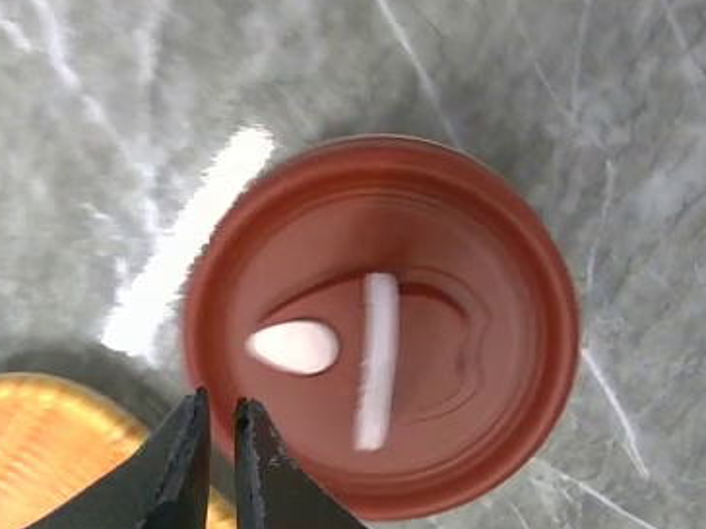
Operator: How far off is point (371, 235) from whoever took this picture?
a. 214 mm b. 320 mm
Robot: a
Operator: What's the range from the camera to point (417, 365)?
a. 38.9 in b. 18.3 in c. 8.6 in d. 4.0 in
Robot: c
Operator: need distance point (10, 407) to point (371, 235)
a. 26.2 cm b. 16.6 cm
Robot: b
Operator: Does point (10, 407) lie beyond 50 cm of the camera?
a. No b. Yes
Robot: a
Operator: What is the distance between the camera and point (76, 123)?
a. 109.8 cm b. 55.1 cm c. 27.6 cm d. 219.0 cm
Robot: c
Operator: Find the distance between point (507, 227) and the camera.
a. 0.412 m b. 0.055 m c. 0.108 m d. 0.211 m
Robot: d
